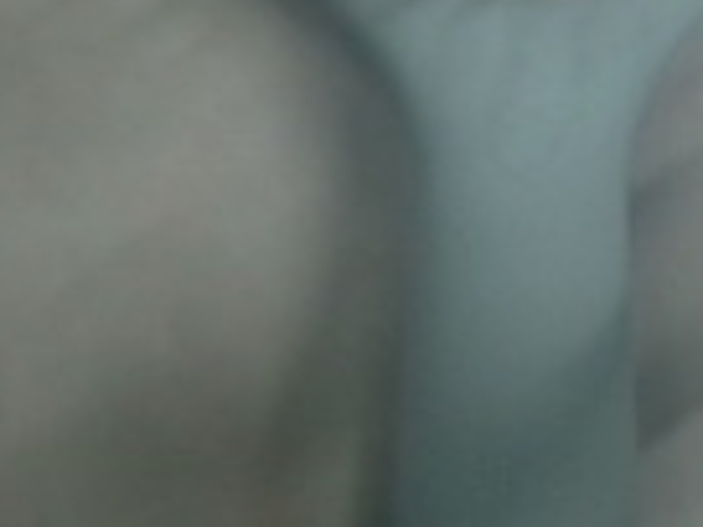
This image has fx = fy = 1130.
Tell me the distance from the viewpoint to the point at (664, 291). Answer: approx. 0.127 m
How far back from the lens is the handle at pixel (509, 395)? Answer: approx. 0.106 m
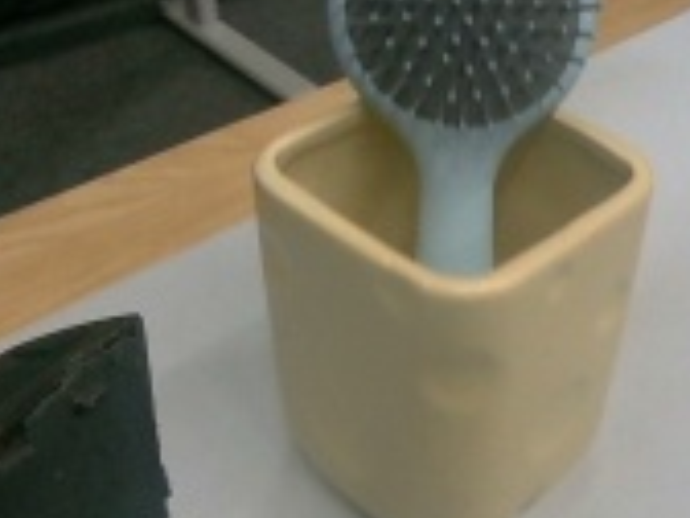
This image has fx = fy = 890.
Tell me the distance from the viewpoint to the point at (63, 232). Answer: approx. 0.429 m
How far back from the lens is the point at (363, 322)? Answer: approx. 0.215 m
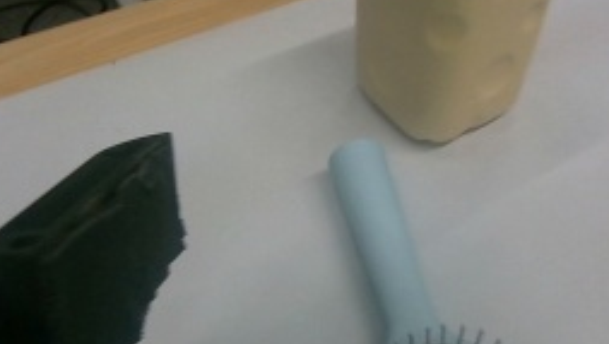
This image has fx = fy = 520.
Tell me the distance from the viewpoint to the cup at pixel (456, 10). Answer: approx. 0.226 m
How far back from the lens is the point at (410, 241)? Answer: approx. 0.249 m
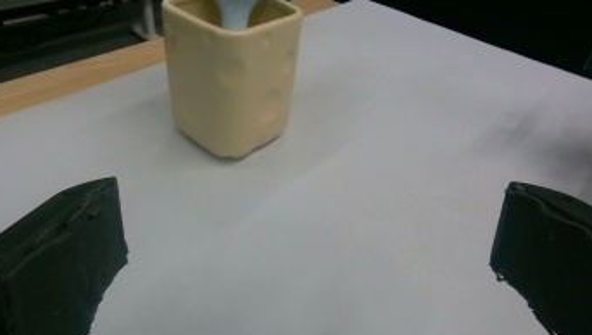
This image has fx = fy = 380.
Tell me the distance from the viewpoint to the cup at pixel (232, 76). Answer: approx. 0.256 m
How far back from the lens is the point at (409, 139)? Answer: approx. 0.376 m
